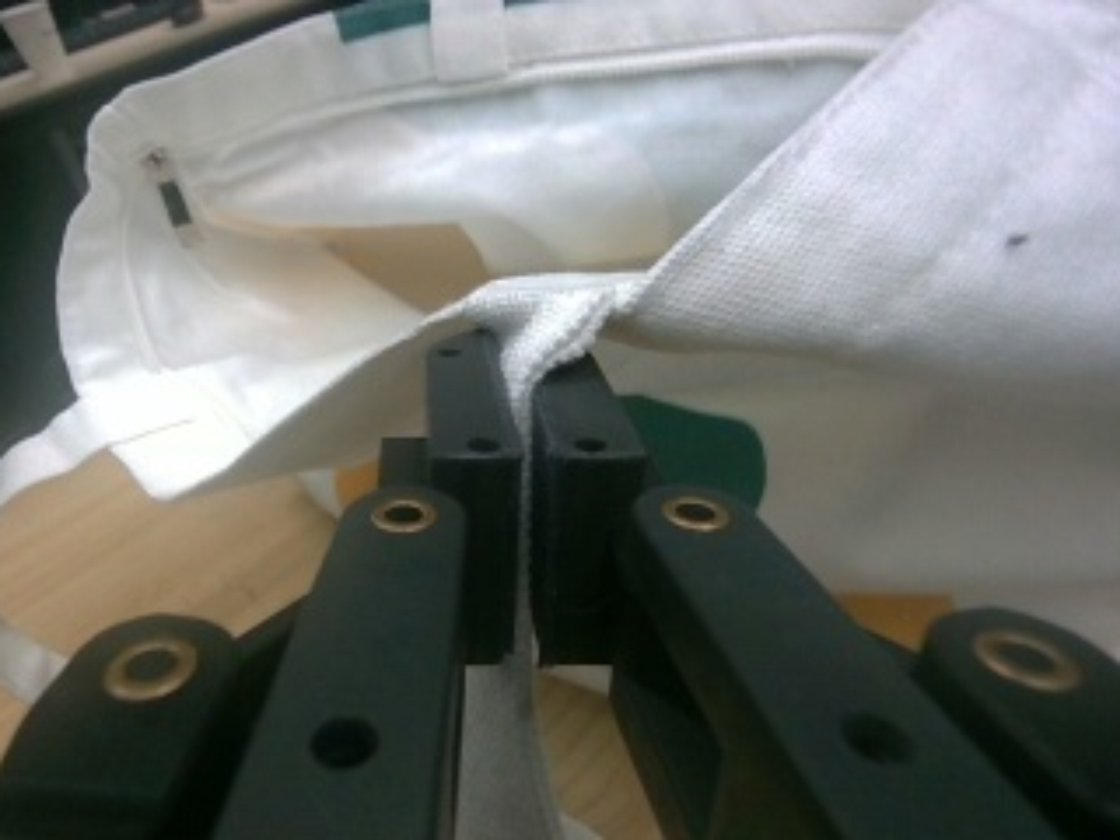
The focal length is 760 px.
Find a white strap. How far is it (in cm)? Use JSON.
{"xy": [470, 43], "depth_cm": 21.8}
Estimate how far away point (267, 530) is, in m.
0.403
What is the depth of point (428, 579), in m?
0.068
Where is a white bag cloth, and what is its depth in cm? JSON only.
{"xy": [824, 218], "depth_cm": 11.2}
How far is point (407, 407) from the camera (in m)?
0.162
